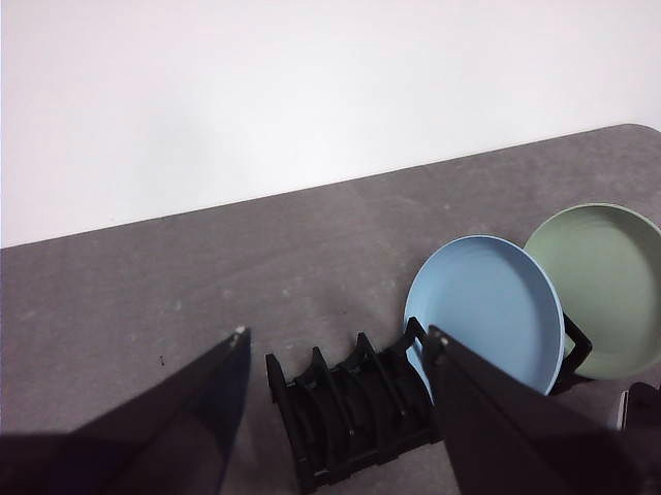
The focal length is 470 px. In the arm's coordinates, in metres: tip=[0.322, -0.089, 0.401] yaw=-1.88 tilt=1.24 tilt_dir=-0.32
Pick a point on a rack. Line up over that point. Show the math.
Rack: pixel (351, 411)
Going straight down, the gripper lands: below the image
Offset right in the image ≈ 0.020 m
Offset up in the image ≈ 0.198 m
Image right, in the arm's axes = (cos(yaw), sin(yaw)) = (cos(-1.88), sin(-1.88)) = (-0.304, -0.953)
Image up, in the arm's axes = (-sin(yaw), cos(yaw)) = (0.953, -0.304)
Move = offset right × image right + offset up × image up = 0.020 × (-0.304, -0.953) + 0.198 × (0.953, -0.304) = (0.183, -0.079) m
Goal = tip + move = (0.322, -0.089) + (0.183, -0.079) = (0.505, -0.168) m
Distance to move = √(0.183² + (-0.079)²) = 0.199 m
Lined up before the move (within 0.02 m)? 0.199 ≥ 0.02, so no
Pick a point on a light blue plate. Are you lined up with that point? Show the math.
Light blue plate: pixel (485, 309)
Going straight down, the gripper lands: below the image
Offset right in the image ≈ 0.166 m
Offset up in the image ≈ 0.271 m
Image right, in the arm's axes = (cos(yaw), sin(yaw)) = (cos(-1.88), sin(-1.88)) = (-0.304, -0.953)
Image up, in the arm's axes = (-sin(yaw), cos(yaw)) = (0.953, -0.304)
Move = offset right × image right + offset up × image up = 0.166 × (-0.304, -0.953) + 0.271 × (0.953, -0.304) = (0.208, -0.241) m
Goal = tip + move = (0.322, -0.089) + (0.208, -0.241) = (0.530, -0.330) m
Distance to move = √(0.208² + (-0.241)²) = 0.318 m
Lined up (within 0.02 m)? 0.318 ≥ 0.02, so no
